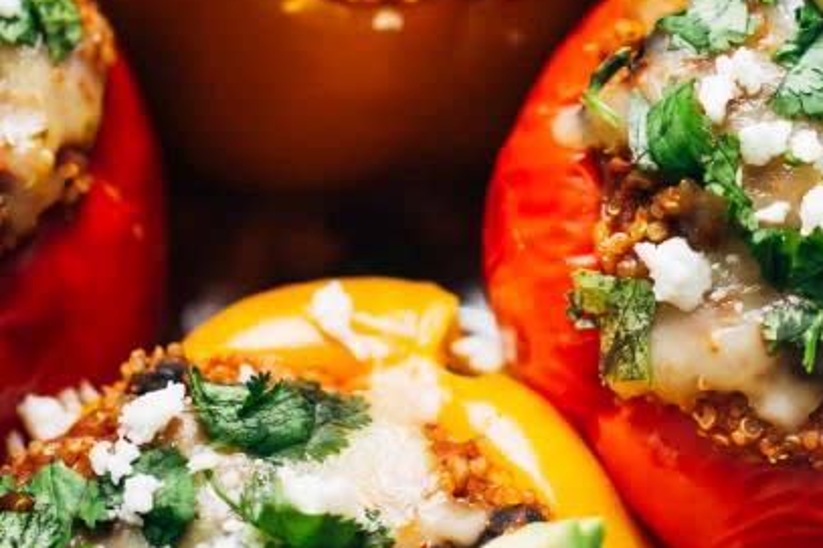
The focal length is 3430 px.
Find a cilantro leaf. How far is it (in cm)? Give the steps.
Pixel: (276, 417)
Endpoints: (195, 407), (364, 423)
Size in the image = √((364 - 195)² + (423 - 407)²) = 170 px
Physical size ≈ 2.1 cm
Distance = focal length × physical size / size in the image = 3430 × 2.1 / 170 = 42.4 cm
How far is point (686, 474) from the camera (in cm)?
43.1
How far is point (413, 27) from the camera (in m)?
0.472
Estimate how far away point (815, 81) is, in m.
0.430
